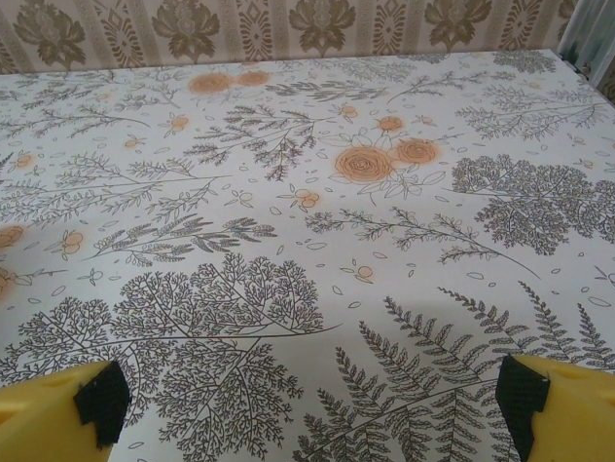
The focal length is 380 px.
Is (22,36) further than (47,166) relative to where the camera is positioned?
Yes

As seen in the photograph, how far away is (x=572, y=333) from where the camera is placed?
180 millimetres

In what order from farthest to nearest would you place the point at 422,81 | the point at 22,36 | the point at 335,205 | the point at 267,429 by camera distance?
the point at 22,36
the point at 422,81
the point at 335,205
the point at 267,429

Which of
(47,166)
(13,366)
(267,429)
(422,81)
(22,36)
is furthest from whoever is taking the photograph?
(22,36)

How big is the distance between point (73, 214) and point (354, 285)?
18.6 centimetres

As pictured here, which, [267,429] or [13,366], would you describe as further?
[13,366]

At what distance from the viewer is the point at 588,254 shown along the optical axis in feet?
0.692

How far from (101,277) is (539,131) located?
0.322 metres

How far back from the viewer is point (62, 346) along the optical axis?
18.4 centimetres

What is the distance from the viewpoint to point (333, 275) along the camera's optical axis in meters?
0.207

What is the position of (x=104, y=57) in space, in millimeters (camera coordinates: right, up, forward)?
(-220, 187, 408)

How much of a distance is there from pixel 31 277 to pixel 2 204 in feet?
0.257

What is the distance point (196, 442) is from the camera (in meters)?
0.154

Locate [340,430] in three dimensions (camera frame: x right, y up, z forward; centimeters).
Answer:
(1.3, -8.2, 15.6)

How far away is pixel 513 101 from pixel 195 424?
1.100 ft

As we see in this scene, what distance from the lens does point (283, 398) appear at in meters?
0.165

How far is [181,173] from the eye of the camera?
269mm

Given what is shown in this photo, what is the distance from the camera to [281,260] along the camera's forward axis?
21.5 cm

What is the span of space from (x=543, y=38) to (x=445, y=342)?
1.328ft

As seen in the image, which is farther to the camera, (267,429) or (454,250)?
(454,250)

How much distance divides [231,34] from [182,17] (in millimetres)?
50

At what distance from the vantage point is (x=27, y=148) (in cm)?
29.5

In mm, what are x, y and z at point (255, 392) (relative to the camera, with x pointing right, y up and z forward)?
(-23, -71, 167)
